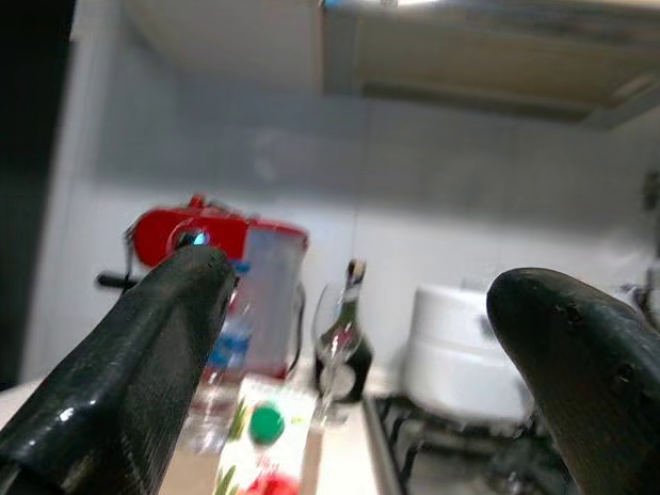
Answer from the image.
### Pick the nearer of the spot at [285, 415] and the spot at [382, 107].
spot at [285, 415]

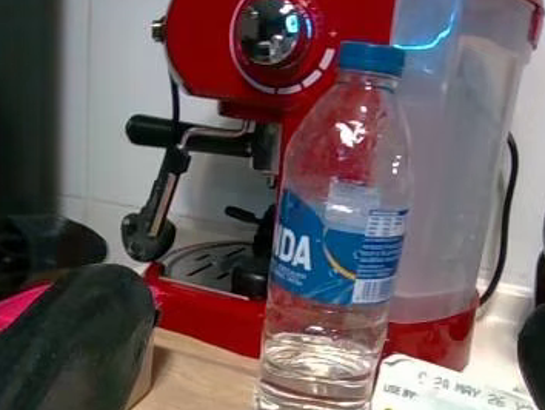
### Pick the nearer of the spot at [385, 88] and the spot at [384, 396].
spot at [384, 396]

